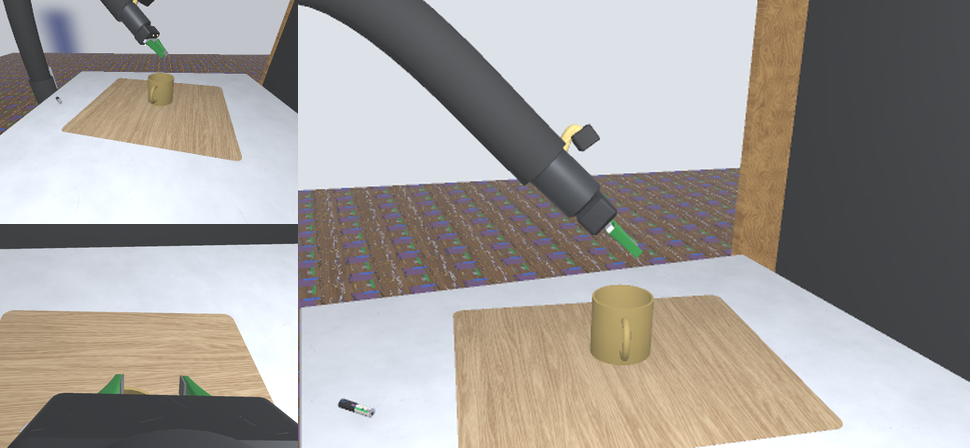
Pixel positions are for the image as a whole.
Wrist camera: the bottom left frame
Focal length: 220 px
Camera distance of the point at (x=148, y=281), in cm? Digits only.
44.4
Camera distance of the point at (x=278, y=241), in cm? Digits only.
78.7
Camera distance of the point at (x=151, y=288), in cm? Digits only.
43.1
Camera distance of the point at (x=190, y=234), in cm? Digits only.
64.9
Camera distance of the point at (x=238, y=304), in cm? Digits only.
44.9
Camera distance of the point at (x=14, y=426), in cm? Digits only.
24.8
